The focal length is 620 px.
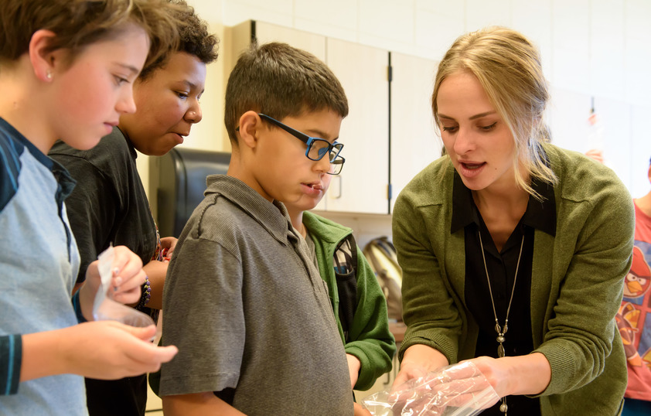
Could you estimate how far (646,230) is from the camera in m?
2.01

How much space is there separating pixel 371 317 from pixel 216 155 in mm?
1302

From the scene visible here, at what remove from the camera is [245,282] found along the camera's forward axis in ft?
2.91

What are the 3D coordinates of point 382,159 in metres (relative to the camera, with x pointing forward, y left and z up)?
(3.14, -0.29, 0.24)

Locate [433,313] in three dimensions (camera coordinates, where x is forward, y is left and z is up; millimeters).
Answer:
(1386, -240, -235)

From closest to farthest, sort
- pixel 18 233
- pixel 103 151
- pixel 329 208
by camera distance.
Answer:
pixel 18 233 < pixel 103 151 < pixel 329 208

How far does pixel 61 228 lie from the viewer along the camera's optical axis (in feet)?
2.42

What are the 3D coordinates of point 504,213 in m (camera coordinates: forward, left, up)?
(1.42, -0.41, -0.01)

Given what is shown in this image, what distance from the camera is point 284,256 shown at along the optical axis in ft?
3.21

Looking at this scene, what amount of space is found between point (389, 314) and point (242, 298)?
2028 millimetres

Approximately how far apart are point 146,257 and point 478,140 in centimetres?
68

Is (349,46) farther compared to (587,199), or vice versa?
(349,46)

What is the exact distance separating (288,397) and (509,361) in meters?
0.49

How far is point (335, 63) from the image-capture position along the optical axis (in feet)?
9.72

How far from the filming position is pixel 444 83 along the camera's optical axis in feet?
4.16

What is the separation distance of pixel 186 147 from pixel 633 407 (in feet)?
6.23

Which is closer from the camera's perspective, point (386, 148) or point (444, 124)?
point (444, 124)

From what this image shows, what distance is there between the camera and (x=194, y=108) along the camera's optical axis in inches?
49.9

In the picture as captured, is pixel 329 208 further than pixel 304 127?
Yes

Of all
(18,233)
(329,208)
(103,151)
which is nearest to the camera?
(18,233)

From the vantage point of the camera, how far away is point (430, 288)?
1.40m

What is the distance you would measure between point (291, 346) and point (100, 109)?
16.6 inches

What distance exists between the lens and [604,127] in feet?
13.4
